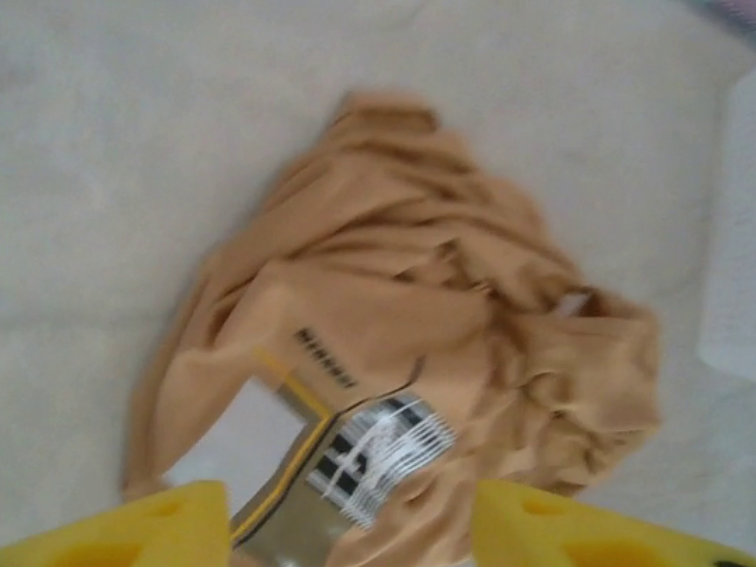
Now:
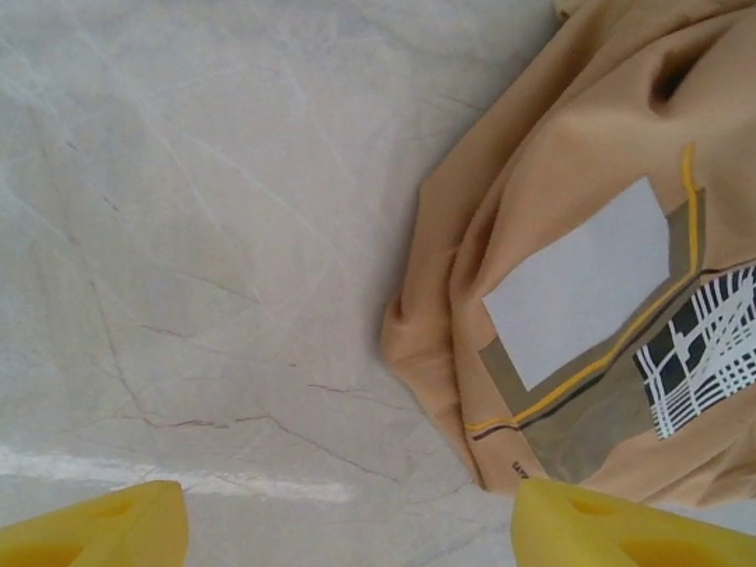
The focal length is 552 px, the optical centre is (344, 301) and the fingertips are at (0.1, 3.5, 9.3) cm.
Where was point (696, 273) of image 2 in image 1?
[332, 416]
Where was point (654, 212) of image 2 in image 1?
[265, 395]
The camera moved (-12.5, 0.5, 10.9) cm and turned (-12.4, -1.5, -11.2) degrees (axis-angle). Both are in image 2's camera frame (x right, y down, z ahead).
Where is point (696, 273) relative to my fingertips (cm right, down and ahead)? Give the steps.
Match in image 1: (332, 416)
Lens distortion: small
With the camera's turn undone = (332, 416) rotated by (12.4, 1.5, 11.2) degrees = (336, 293)
Parallax in x = 336 - 696 = -360 px
Pixels from centre = 336 - 344 = -8 px
Depth = (focal length * move right - pixels from centre * move ahead) / parallax = (552 * (-12.5) - (-8) * 10.9) / (-360) = (-6900 - (-87.2)) / (-360) = -6812.8 / (-360) = 18.9 cm
Right of the camera: about 12.2 cm
Down from the camera: about -1.0 cm
From the fingertips = (right, down, depth) - fingertips = (12.2, -1.0, 18.9) - (0.1, 3.5, 9.3) = (12.1, -4.5, 9.6) cm
Would closing now pinch that exact spot? no
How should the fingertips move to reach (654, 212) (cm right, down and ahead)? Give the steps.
Match in image 1: (265, 395)
Lens distortion: small
With the camera's turn undone = (265, 395) rotated by (12.4, 1.5, 11.2) degrees = (275, 260)
Parallax in x = 275 - 654 = -379 px
Pixels from centre = 275 - 344 = -69 px
Depth = (focal length * move right - pixels from centre * move ahead) / parallax = (552 * (-12.5) - (-69) * 10.9) / (-379) = (-6900 - (-752.1)) / (-379) = -6147.9 / (-379) = 16.2 cm
Right of the camera = (x - centre x) * depth / focal length = (654 - 344) * 16.2 / 552 = 9.1 cm
Down from the camera = (y - centre y) * depth / focal length = (212 - 301) * 16.2 / 552 = -2.6 cm
From the fingertips = (right, down, depth) - fingertips = (9.1, -2.6, 16.2) - (0.1, 3.5, 9.3) = (9.0, -6.1, 6.9) cm
Would closing now pinch that exact spot? no
